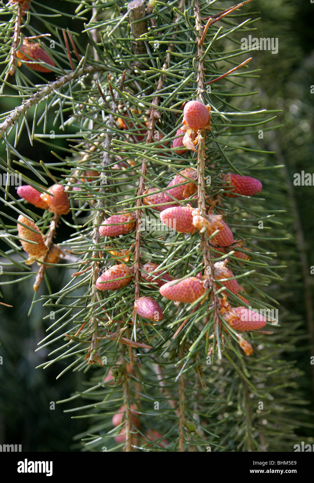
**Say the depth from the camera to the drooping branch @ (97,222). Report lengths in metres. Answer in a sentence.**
Looking through the camera, the drooping branch @ (97,222) is about 0.273 m away.

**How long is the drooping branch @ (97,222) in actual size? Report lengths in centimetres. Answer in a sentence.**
Measured end to end, the drooping branch @ (97,222) is approximately 15.5 cm.

